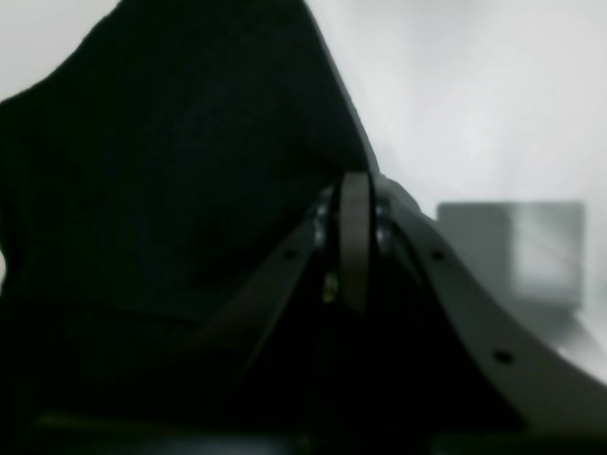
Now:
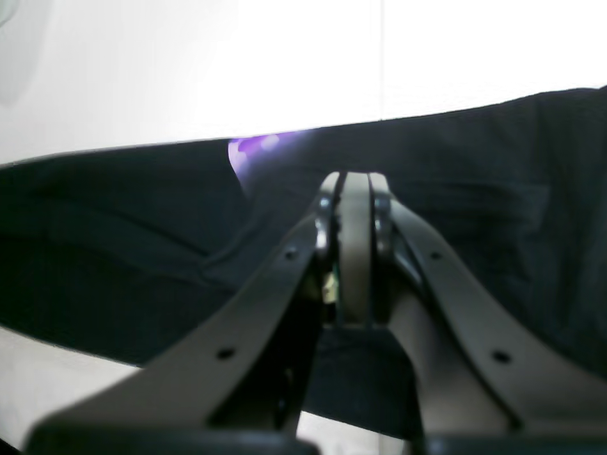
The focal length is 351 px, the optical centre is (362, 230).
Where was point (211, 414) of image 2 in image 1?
on the gripper
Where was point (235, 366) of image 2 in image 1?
on the gripper
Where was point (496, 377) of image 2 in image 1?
on the gripper
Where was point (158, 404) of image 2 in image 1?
on the gripper
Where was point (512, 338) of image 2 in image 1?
on the gripper
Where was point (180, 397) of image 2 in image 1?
on the gripper
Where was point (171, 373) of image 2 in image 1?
on the gripper
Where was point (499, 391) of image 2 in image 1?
on the gripper
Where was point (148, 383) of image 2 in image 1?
on the gripper
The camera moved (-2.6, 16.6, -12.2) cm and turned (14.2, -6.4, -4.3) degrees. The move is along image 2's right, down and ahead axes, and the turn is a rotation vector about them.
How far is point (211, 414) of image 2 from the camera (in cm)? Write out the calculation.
Match in image 1: it moves with the camera, so can't triangulate
Estimated depth ≈ 4.6 cm
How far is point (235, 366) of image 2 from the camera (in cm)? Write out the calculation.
Match in image 1: it moves with the camera, so can't triangulate
Estimated depth ≈ 5.5 cm
